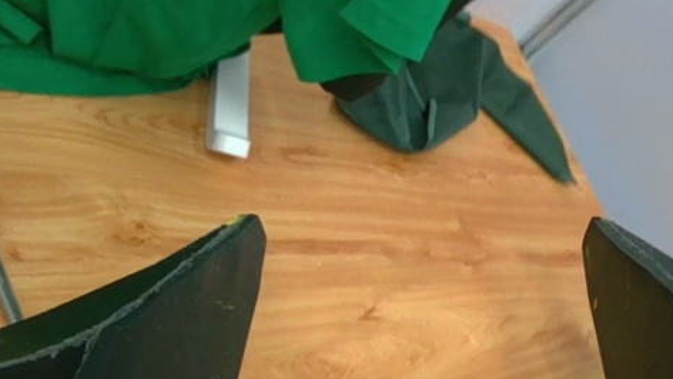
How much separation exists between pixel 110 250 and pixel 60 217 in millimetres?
37

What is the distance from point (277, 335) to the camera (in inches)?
18.36

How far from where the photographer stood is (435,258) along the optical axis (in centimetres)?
60.7

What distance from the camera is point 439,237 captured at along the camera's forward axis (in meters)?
0.629

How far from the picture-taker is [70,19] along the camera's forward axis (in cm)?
45.2

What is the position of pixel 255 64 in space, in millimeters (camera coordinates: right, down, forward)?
(-76, -121, 607)

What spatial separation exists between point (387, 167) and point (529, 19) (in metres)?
0.560

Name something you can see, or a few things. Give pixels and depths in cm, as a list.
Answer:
- napkin (445,97): 77.7 cm

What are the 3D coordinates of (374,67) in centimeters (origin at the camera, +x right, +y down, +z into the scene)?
(2.6, -8.1, 40.5)

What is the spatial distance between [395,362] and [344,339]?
0.168 feet

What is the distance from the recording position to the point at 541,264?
70.4cm

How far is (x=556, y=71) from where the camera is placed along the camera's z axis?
105.4cm

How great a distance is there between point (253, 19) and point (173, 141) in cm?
14.1

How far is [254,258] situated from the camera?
145 mm

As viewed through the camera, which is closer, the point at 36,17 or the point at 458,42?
the point at 36,17

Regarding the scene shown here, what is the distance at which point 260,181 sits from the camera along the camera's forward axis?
1.747 feet

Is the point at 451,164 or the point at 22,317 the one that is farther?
the point at 451,164
